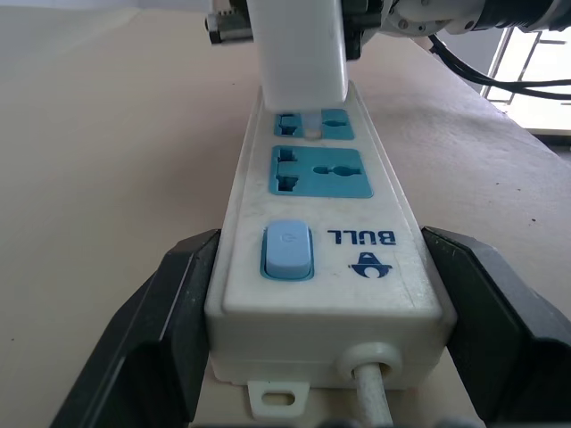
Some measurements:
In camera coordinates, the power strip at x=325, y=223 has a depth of ten centimetres.
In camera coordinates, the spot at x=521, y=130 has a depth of twenty-five centimetres.
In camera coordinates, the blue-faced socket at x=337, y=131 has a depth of fifteen centimetres.
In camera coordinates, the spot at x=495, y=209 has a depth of seventeen centimetres.
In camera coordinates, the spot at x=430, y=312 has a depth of eight centimetres.
